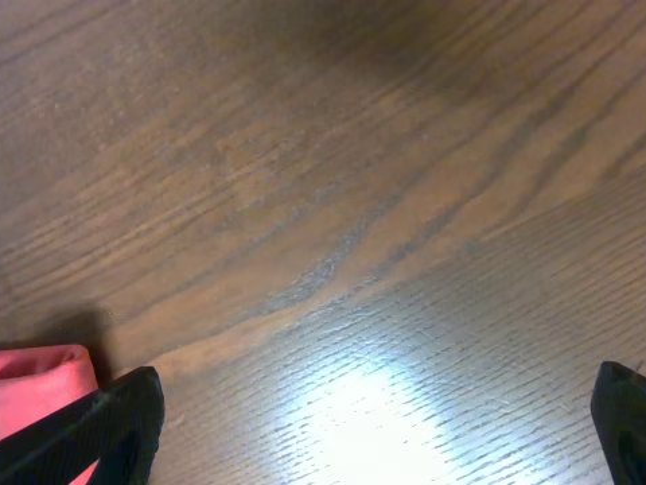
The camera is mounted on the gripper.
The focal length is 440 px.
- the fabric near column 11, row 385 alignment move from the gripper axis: Left: 0.182 m, down: 0.085 m.
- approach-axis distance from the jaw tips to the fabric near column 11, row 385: 0.093 m.
